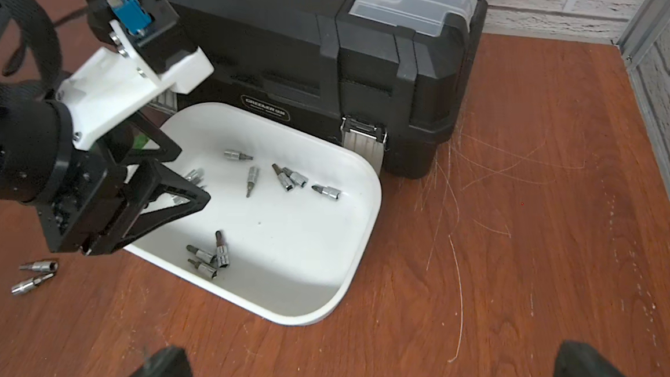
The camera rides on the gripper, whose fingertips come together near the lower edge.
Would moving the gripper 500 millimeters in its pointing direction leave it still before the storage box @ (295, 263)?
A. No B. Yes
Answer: A
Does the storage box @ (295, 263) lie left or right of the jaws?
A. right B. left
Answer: B
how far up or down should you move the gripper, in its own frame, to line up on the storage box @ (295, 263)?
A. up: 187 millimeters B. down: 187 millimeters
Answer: B
